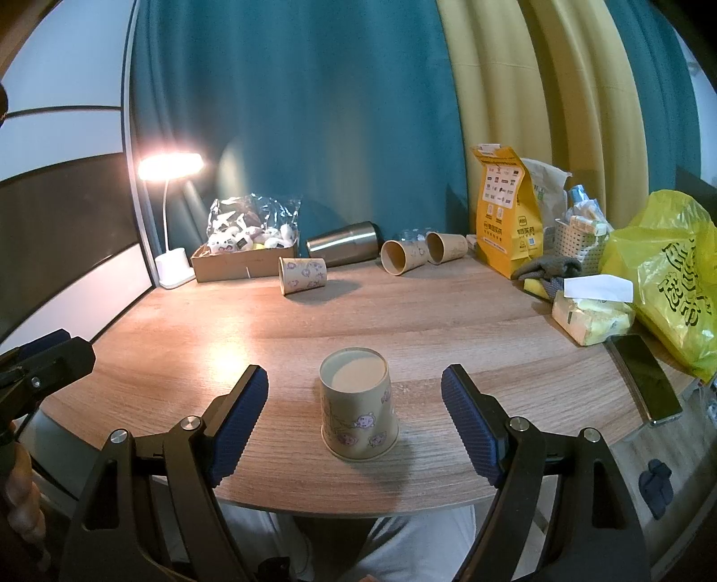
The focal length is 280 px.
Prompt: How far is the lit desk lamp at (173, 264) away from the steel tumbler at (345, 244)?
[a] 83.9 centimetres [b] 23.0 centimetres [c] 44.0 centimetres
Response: c

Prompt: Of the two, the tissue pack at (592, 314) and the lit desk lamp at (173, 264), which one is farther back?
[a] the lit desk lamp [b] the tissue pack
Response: a

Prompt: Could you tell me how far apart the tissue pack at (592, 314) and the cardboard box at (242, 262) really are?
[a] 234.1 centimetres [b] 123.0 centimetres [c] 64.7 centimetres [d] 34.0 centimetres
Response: c

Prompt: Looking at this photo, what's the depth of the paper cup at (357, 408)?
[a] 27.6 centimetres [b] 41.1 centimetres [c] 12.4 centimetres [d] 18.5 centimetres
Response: d

